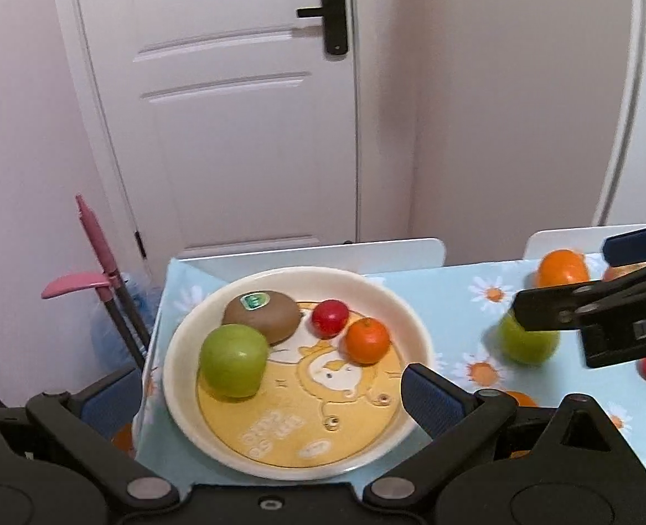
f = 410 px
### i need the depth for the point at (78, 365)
about 93.7 cm

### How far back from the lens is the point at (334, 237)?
about 145.7 cm

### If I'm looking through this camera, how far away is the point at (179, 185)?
about 125.0 cm

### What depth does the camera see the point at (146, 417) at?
about 24.8 cm

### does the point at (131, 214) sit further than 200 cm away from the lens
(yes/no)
no

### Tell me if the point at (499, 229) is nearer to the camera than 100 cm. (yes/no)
yes

